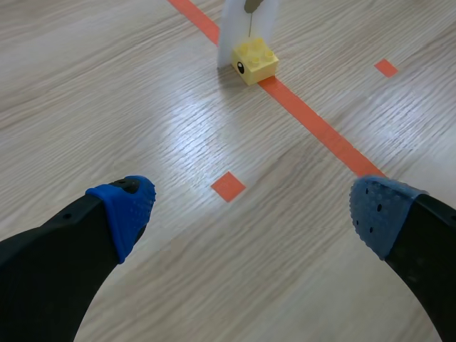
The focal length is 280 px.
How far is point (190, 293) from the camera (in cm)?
19.5
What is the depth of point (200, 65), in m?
0.272
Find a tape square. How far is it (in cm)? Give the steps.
Location: (228, 187)
Edges: (219, 178), (237, 196)
Apparent span = √((237 - 219)² + (196 - 178)²) = 25 px
Real span ≈ 2.0 cm
Depth = focal length · real span / apparent span = 280 · 2.0 / 25 = 22.4 cm
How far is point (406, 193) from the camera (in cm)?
8.5
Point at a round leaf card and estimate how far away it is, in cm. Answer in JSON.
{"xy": [239, 32], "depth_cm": 24.2}
